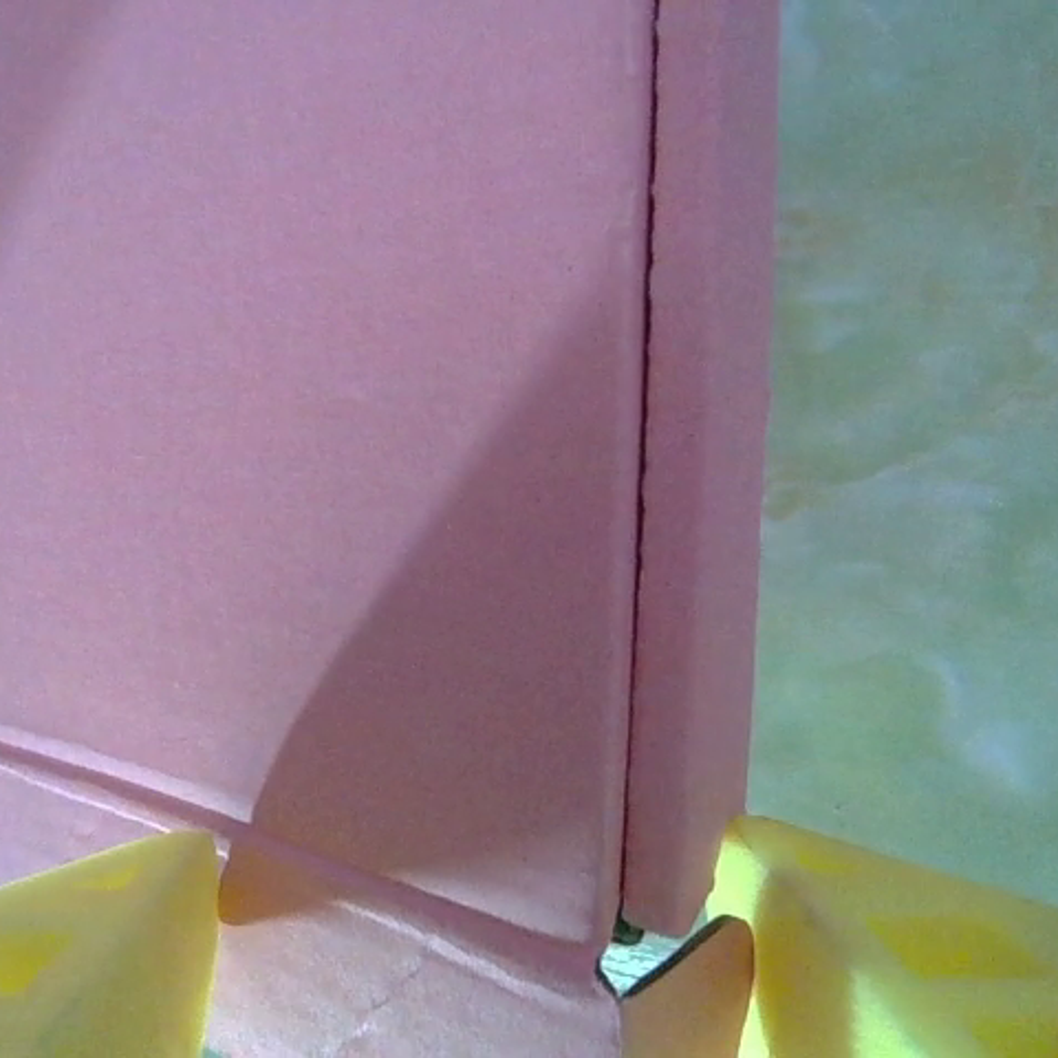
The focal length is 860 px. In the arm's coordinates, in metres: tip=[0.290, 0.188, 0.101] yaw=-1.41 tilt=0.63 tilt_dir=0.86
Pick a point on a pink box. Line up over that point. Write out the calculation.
Pink box: at (254, 386)
Going straight down, the gripper lands at: (465, 866)
Error right in the image ~ -0.018 m
Error up in the image ~ 0.052 m
Image right, in the arm's axes = (cos(yaw), sin(yaw)) = (cos(-1.41), sin(-1.41)) = (0.160, -0.987)
Image up, in the arm's axes = (-sin(yaw), cos(yaw)) = (0.987, 0.160)
Move = error right * image right + error up * image up = -0.018 * (0.160, -0.987) + 0.052 * (0.987, 0.160) = (0.048, 0.026) m
Target = tip + move = (0.290, 0.188) + (0.048, 0.026) = (0.338, 0.214) m
Distance to move = sqrt(0.048**2 + 0.026**2) = 0.055 m
Lined up before the move (within 0.02 m)? 0.055 >= 0.02, so no
